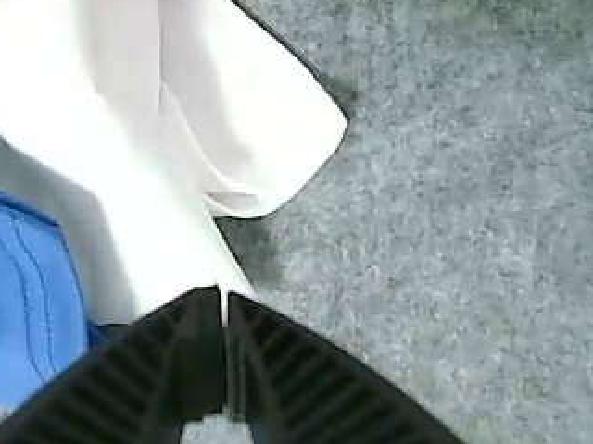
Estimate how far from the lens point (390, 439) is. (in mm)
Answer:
Depth: 97 mm.
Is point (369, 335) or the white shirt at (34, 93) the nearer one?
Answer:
The white shirt at (34, 93) is nearer.
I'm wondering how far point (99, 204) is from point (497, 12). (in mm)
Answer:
About 116 mm, straight-line.
